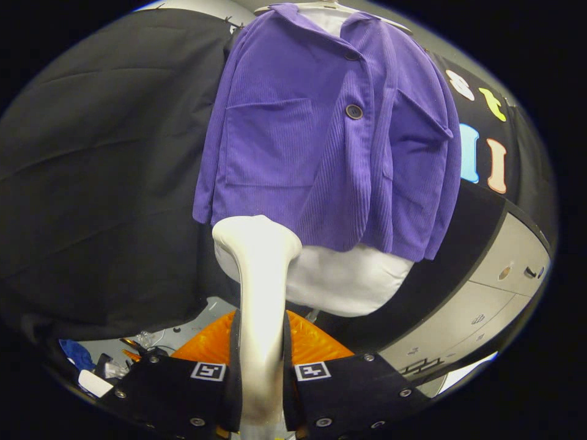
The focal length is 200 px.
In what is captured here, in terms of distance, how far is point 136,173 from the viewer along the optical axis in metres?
0.511

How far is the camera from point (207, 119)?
0.669 metres

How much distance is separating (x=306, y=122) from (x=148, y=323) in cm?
112.9

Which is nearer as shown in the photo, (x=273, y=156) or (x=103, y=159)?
(x=273, y=156)

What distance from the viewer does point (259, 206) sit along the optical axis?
243 millimetres

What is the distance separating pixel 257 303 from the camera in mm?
115

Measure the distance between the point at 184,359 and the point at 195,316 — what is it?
114.7cm

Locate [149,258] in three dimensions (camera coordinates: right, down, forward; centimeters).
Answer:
(-57.2, 17.5, 64.0)

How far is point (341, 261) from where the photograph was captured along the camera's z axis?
242mm

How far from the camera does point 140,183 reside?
0.538 metres

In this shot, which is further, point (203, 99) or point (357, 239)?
point (203, 99)

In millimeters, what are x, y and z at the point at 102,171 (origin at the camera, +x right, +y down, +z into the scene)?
(-592, -193, 399)

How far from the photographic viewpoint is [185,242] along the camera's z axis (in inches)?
30.37

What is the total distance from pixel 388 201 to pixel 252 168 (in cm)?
16.1

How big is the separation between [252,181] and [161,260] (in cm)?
71.5

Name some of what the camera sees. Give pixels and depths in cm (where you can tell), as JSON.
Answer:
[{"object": "pale cabinet", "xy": [481, 305]}, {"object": "steamer", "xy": [260, 293], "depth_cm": 12.0}, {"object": "purple jacket", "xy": [328, 140], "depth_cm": 19.5}]

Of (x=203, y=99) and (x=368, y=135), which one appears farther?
(x=203, y=99)

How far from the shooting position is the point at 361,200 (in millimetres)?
183
